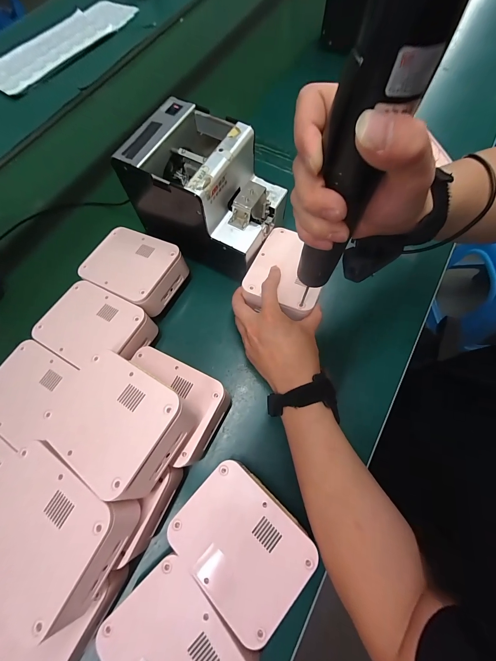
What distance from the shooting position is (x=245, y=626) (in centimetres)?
23.8

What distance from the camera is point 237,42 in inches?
25.95

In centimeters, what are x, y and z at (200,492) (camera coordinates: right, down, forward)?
(-4.9, 16.9, 28.4)

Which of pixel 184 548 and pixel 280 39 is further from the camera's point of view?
pixel 280 39

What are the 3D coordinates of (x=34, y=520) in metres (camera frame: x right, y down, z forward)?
(-0.179, 0.160, 0.228)

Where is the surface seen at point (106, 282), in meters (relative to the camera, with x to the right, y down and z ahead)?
(-0.190, -0.065, 0.363)

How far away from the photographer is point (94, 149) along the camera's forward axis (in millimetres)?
719

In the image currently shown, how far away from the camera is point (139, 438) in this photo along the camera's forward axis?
23.3cm

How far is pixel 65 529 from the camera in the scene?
0.712 feet

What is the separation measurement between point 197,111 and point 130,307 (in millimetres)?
261

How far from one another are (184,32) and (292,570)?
1.199 metres

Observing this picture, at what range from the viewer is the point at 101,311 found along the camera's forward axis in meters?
0.348

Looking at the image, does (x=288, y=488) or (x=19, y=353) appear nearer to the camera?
(x=288, y=488)

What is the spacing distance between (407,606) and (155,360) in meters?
0.321

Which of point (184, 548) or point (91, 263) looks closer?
point (184, 548)

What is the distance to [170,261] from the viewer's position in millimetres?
366

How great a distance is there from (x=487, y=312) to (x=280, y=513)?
921 millimetres

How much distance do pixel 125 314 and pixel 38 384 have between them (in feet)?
0.411

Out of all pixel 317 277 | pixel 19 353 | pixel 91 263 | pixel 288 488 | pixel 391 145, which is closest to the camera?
pixel 391 145

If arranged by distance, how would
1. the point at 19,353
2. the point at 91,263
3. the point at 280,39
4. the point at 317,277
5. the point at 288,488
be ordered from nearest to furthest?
the point at 317,277 < the point at 288,488 < the point at 19,353 < the point at 91,263 < the point at 280,39

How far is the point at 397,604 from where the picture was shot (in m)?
0.217

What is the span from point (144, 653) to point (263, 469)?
18.0 centimetres

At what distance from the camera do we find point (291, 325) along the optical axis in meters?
0.311
